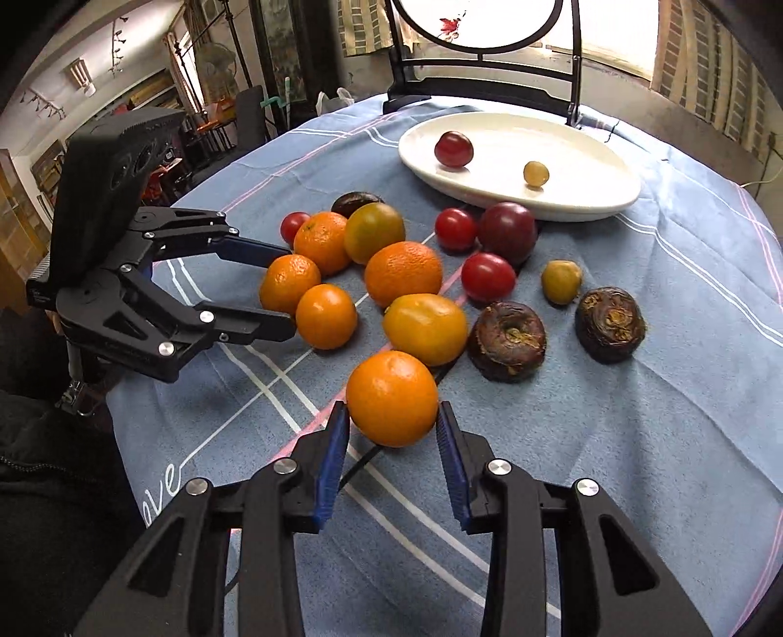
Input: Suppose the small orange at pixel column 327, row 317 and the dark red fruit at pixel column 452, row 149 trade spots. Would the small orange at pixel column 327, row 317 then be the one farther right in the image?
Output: yes
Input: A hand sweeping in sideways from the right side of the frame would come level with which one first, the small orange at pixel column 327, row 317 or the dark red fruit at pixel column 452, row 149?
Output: the dark red fruit
